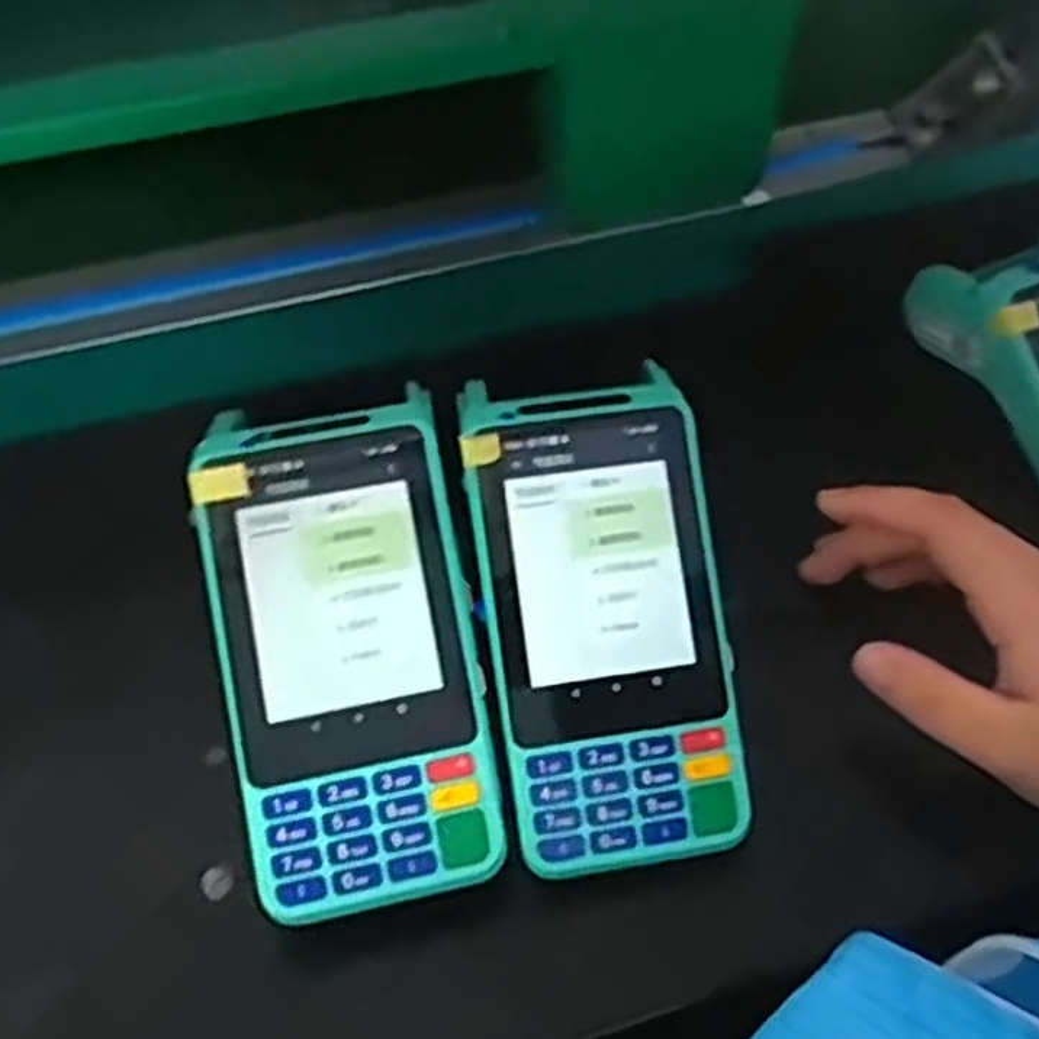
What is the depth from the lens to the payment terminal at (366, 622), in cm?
32.6
